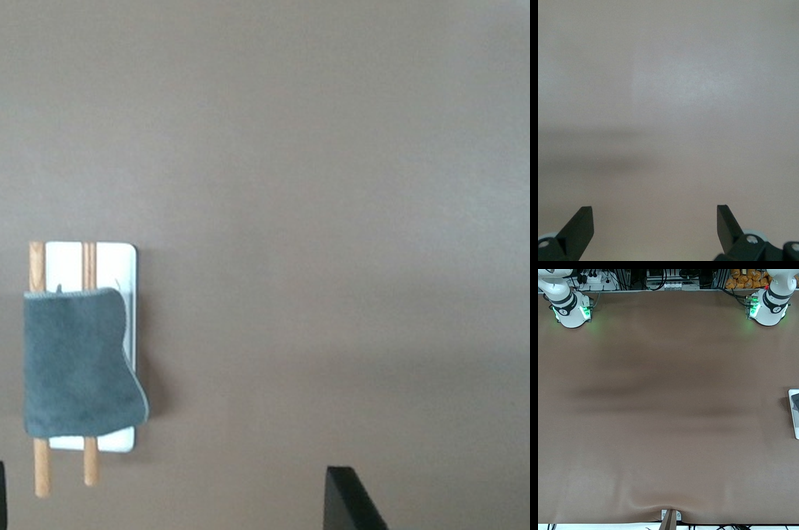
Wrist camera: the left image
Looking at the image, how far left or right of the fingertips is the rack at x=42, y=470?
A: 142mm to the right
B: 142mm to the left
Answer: B
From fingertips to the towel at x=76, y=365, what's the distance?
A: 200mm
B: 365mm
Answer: B
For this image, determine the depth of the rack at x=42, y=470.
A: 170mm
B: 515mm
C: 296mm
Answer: B
